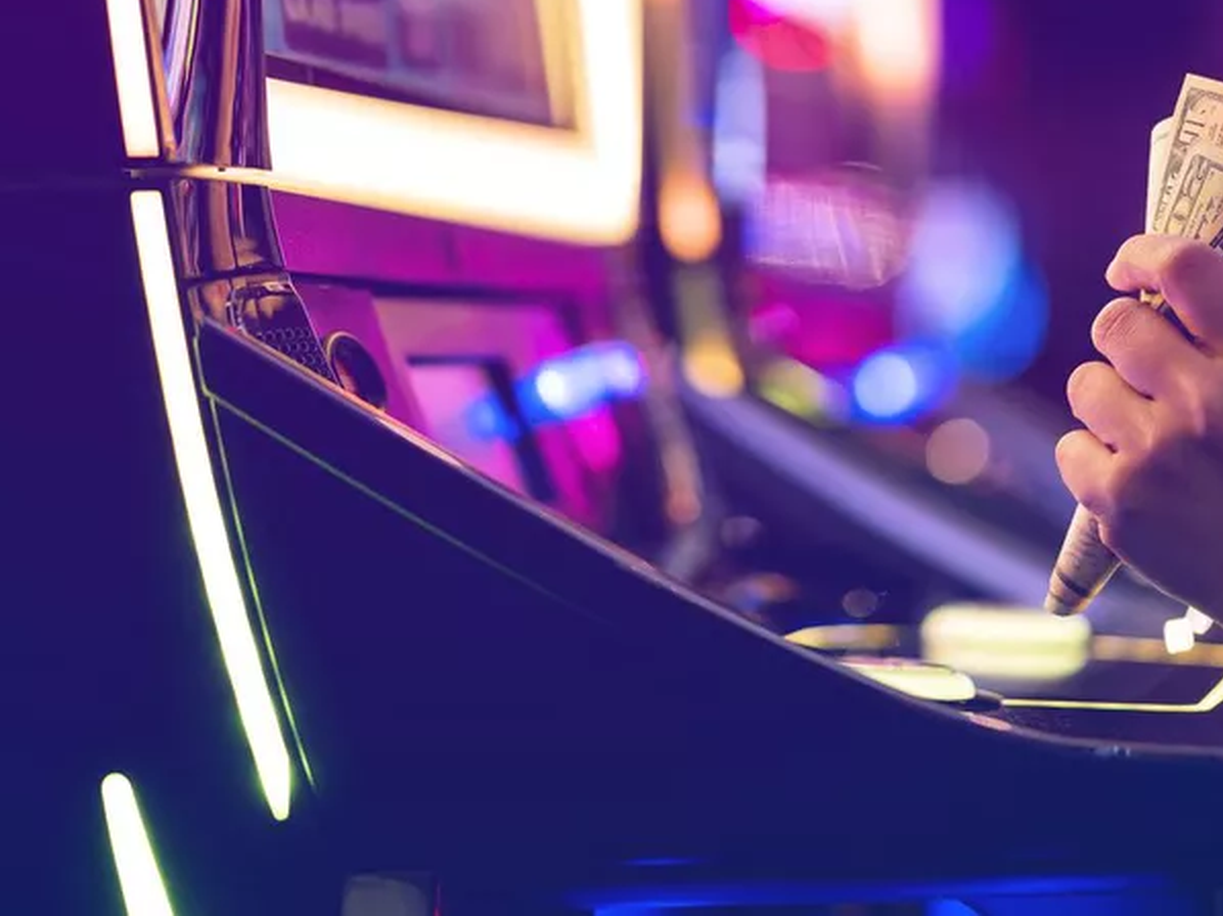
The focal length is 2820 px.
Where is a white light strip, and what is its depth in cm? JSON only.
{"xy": [205, 499], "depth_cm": 96.5}
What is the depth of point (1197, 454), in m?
0.95
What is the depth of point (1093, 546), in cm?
99.3
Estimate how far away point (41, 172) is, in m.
0.97
